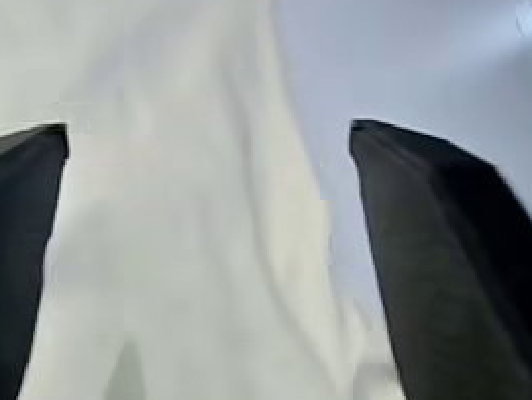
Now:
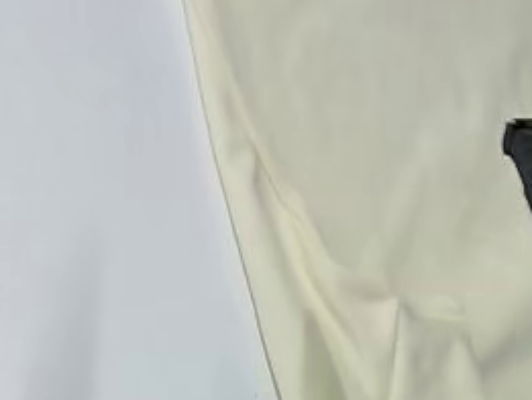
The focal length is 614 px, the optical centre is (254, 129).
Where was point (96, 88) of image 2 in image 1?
out of view
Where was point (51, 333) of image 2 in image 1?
out of view
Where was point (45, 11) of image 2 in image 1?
out of view
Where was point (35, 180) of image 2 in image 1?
out of view
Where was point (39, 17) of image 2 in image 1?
out of view
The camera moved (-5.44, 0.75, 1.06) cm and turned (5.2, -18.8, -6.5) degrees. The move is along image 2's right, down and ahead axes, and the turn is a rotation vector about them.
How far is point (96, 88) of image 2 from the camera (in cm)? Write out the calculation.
In image 1: out of view, so can't triangulate
Depth: about 20.1 cm
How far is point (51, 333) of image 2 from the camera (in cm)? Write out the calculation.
In image 1: out of view, so can't triangulate
Depth: about 16.5 cm
